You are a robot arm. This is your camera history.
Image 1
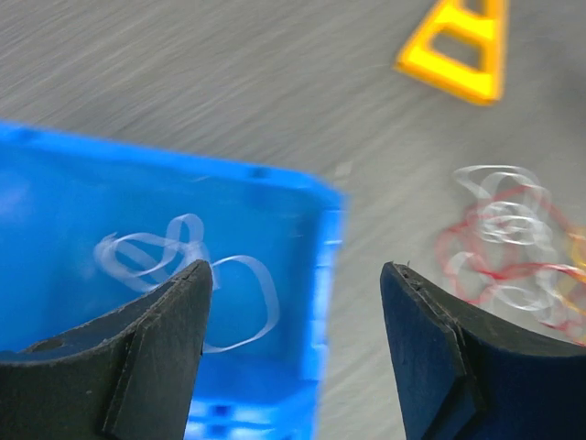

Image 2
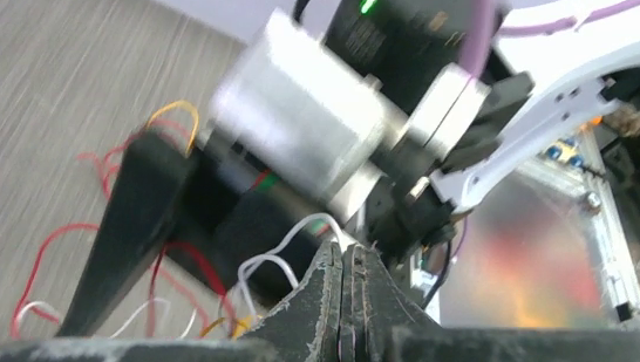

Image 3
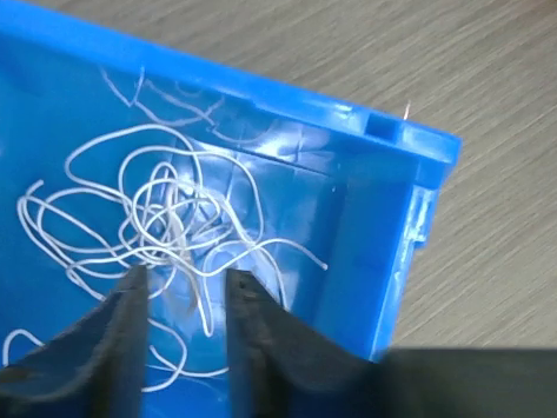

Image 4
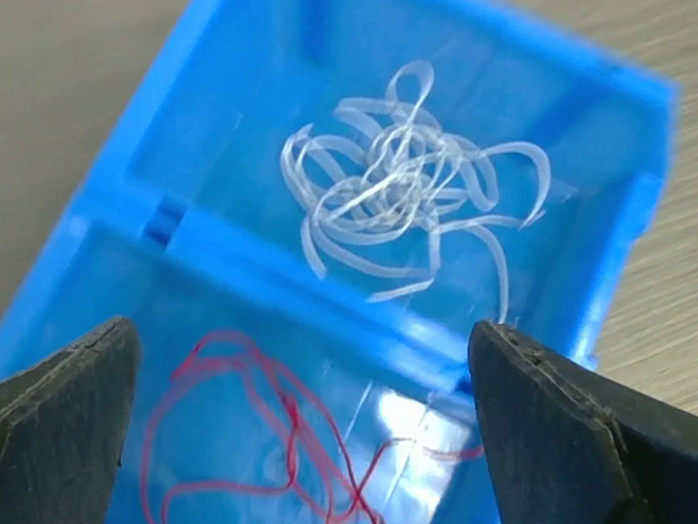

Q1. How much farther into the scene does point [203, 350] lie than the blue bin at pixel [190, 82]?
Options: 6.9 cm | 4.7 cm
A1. 6.9 cm

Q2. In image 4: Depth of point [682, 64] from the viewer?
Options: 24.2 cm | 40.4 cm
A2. 40.4 cm

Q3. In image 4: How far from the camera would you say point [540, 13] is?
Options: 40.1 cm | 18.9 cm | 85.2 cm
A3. 40.1 cm

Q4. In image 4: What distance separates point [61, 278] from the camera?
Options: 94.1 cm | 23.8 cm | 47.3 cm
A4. 23.8 cm

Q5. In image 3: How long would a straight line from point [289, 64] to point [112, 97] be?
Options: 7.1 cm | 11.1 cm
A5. 11.1 cm

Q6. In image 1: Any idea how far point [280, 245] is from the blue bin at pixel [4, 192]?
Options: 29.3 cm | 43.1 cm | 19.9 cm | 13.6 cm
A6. 19.9 cm

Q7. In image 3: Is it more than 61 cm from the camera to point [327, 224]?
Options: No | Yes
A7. No

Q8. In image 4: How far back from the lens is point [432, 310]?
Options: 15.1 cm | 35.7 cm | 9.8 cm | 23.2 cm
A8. 35.7 cm

